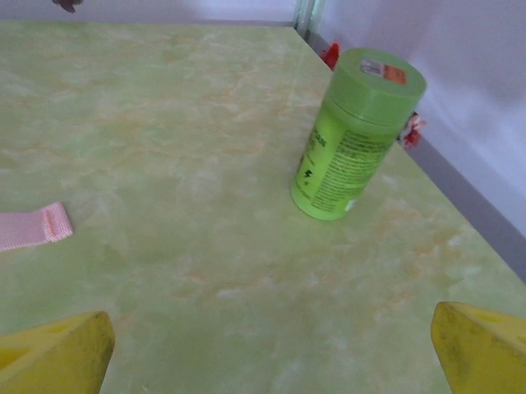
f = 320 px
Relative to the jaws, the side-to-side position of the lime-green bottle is 47 mm right.
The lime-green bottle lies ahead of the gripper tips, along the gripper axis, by 106 mm.
